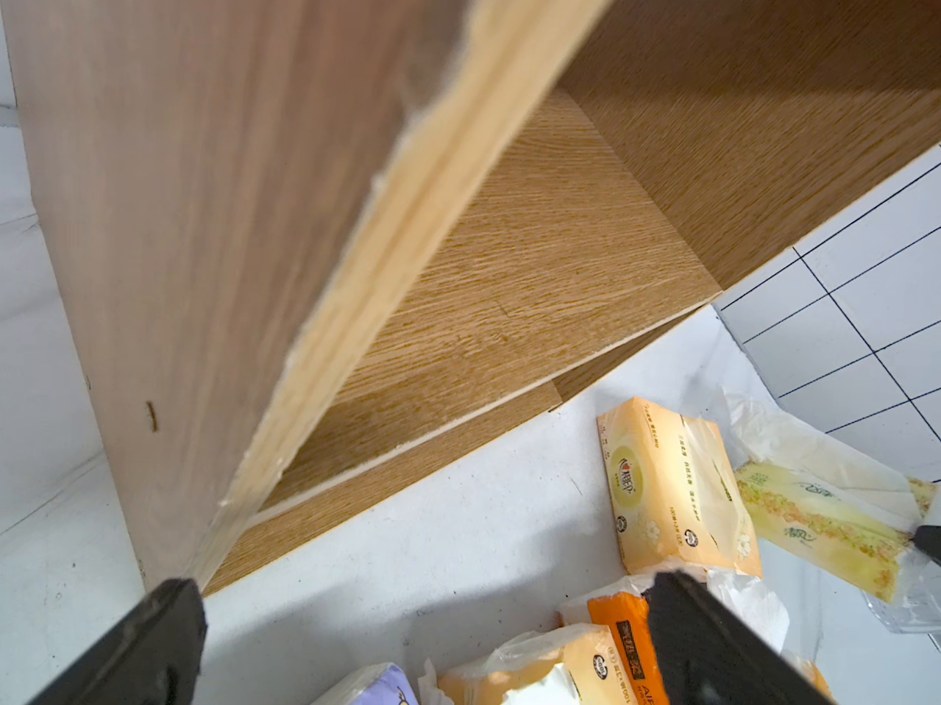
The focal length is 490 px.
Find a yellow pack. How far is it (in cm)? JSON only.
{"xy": [680, 516], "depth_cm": 34.9}
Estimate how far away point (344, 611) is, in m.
0.27
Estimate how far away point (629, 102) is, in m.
0.31
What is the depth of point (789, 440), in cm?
43.6
